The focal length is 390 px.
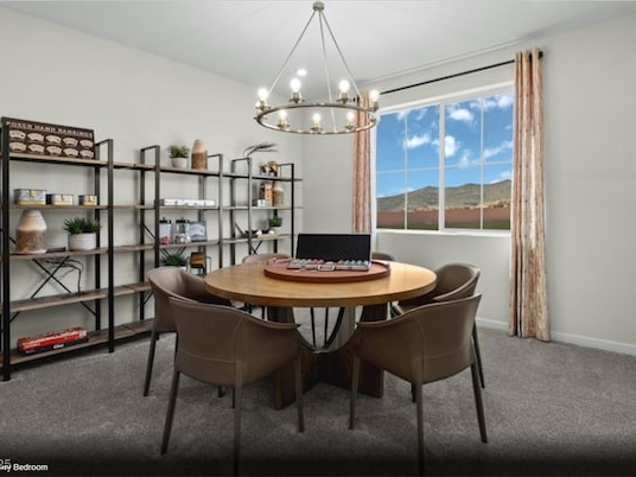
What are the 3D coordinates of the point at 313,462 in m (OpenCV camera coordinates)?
(-0.02, 1.05, 1.84)

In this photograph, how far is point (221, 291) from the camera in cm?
210

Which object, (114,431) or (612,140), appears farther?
(612,140)

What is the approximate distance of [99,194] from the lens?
3.52 metres

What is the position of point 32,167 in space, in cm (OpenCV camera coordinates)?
(-229, -57, 322)

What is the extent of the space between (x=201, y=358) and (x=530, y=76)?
12.1 ft

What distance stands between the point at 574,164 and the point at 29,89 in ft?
15.1

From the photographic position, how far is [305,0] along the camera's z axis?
294 centimetres

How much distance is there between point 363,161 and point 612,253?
104 inches

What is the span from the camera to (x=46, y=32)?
3.27m

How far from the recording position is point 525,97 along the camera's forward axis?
358cm

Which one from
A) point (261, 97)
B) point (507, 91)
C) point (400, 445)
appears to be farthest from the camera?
point (507, 91)

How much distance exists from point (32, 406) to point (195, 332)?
56.8 inches

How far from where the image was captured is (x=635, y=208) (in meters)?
3.14

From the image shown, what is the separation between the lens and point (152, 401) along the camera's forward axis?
2.45 m

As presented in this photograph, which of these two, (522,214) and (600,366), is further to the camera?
(522,214)

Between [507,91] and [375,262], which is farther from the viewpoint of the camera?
[507,91]

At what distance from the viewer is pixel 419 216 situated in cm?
458

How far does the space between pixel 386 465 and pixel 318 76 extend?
4.01m

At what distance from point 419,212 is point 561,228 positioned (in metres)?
1.50

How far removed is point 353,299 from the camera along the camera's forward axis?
189 cm

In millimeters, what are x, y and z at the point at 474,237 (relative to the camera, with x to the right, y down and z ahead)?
(1624, -6, 4038)

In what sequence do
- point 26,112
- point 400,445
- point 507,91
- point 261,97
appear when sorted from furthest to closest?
1. point 507,91
2. point 26,112
3. point 261,97
4. point 400,445
